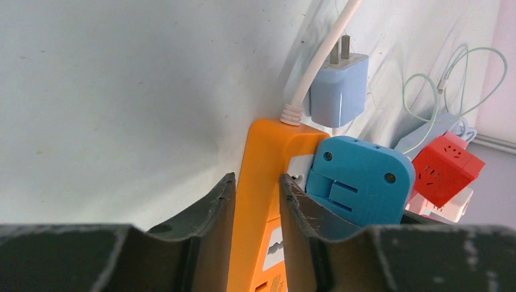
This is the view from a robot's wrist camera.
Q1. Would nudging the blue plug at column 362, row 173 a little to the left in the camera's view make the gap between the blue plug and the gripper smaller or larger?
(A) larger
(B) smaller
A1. B

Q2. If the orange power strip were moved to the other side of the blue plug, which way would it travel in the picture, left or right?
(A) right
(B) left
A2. A

